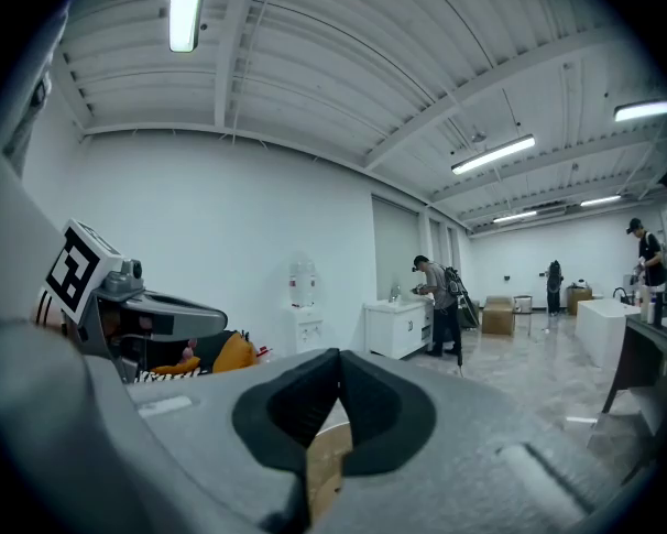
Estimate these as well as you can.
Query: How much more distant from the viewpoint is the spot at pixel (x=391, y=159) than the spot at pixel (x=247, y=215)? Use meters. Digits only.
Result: 0.63
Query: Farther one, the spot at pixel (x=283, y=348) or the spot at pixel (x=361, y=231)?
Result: spot at pixel (x=361, y=231)
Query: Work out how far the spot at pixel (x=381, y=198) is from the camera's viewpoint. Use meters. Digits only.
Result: 2.79
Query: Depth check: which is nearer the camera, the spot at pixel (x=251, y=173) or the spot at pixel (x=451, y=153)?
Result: spot at pixel (x=251, y=173)
